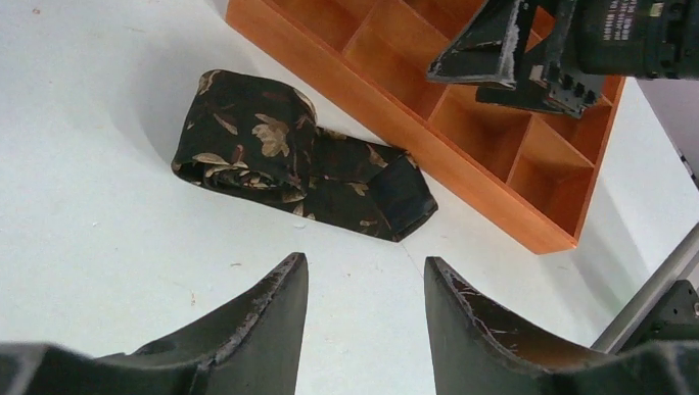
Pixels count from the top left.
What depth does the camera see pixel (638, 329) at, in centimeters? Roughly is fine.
Pixel (638, 329) sits about 43 cm away.
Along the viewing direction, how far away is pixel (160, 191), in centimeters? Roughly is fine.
Roughly 30 cm.
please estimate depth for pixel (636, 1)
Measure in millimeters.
It's about 235 mm away.
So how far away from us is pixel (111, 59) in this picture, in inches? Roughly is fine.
Around 12 in.
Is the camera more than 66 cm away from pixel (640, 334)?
no
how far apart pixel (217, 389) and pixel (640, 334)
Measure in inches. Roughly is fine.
About 20 in apart.
